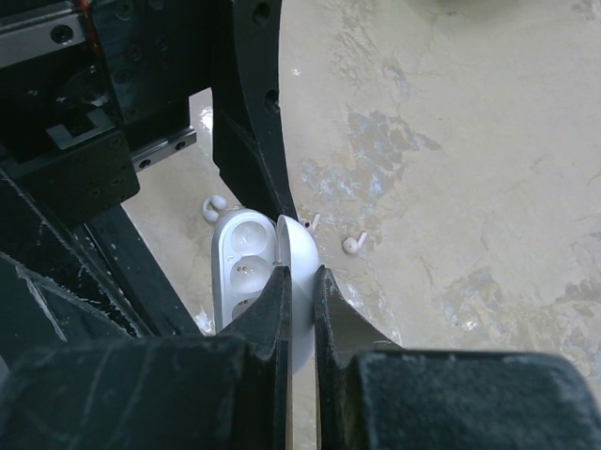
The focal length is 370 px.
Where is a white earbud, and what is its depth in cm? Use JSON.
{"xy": [351, 246], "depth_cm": 38.7}
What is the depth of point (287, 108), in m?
0.41
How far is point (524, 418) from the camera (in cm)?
2.9
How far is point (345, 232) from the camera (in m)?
0.40
